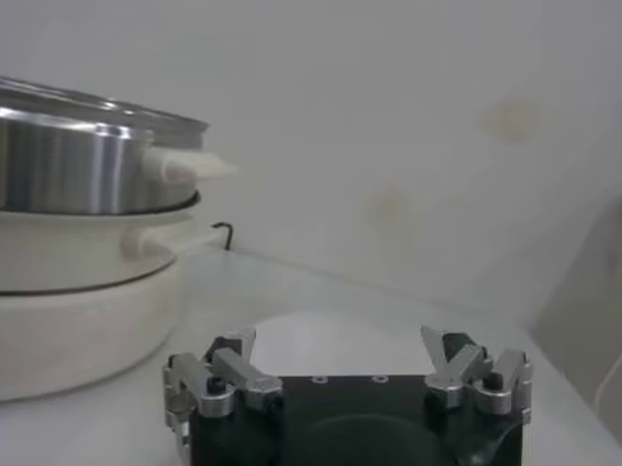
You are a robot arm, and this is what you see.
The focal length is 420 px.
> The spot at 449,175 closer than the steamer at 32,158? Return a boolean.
false
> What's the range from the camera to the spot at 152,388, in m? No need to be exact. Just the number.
0.36
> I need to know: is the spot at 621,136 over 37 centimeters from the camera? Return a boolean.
true
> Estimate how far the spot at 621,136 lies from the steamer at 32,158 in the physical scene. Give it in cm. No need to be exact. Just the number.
75
